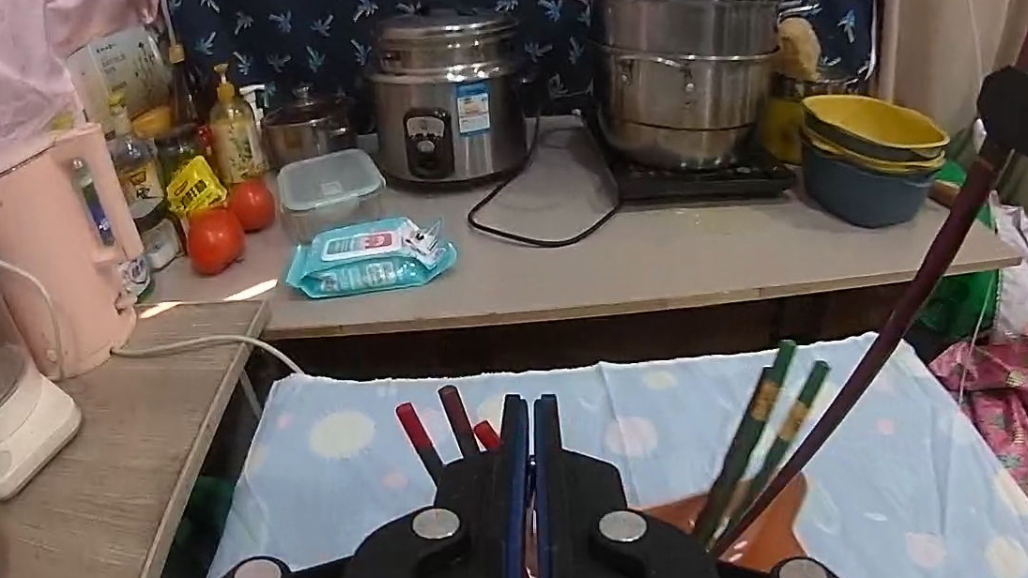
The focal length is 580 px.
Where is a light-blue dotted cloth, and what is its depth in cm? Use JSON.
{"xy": [925, 496], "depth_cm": 38.3}
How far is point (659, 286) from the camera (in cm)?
64.8
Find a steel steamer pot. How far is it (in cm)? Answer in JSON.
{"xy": [681, 55], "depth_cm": 71.2}
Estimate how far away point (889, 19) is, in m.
0.91
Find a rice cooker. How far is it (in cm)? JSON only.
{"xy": [441, 102], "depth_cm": 80.2}
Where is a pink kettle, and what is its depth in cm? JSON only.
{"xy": [61, 252], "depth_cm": 44.7}
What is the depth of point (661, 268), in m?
0.68
